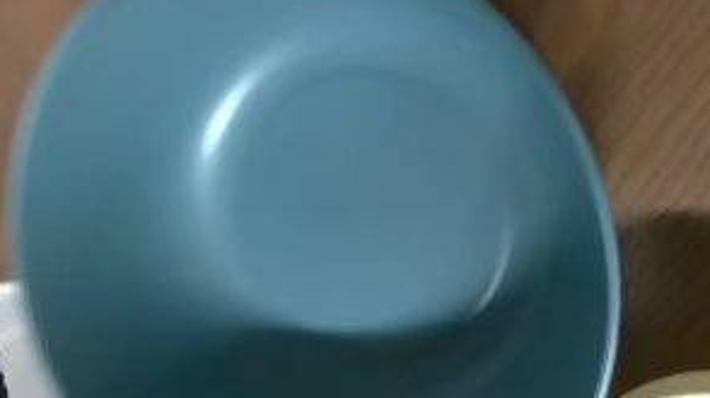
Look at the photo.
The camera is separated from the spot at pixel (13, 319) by 13 in.
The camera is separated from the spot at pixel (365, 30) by 9 in.
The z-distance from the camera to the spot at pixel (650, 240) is 8 in.
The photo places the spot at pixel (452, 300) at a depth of 10 in.
